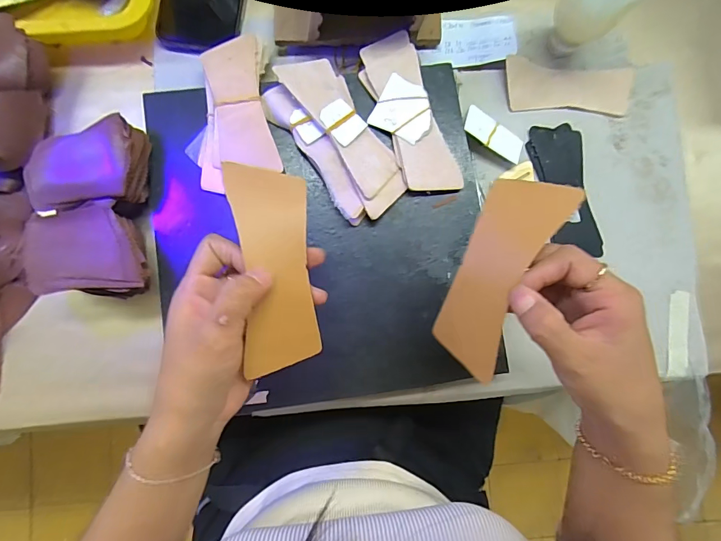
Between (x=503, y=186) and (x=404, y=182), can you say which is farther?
(x=404, y=182)

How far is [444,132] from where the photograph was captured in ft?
1.29

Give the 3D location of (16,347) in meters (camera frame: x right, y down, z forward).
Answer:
(-0.322, 0.072, 0.382)

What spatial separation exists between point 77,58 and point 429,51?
35.0 centimetres

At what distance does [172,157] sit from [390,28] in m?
0.24

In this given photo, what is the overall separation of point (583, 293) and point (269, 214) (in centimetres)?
19.6

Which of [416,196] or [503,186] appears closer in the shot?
[503,186]

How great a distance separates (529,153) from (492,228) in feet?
0.67

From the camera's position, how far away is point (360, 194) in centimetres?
36.9

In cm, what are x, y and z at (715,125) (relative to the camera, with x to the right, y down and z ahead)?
(37.2, -15.2, 42.6)

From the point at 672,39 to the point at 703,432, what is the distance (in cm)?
41.9

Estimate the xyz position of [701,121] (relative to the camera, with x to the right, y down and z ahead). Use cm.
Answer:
(35.6, -15.5, 42.5)

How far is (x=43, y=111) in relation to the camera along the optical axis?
15.26 inches

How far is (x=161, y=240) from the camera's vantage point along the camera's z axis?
14.84 inches

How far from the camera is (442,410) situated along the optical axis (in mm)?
495

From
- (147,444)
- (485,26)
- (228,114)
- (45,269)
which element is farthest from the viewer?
(485,26)

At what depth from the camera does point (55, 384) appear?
1.265 ft

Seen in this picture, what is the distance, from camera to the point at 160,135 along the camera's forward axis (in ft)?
1.25

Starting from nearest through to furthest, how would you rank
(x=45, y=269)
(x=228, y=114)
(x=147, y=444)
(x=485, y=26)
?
(x=147, y=444) → (x=45, y=269) → (x=228, y=114) → (x=485, y=26)

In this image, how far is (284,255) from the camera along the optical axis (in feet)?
0.85

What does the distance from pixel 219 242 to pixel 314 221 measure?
13.1 cm

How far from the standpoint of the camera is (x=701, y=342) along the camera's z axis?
1.342 ft
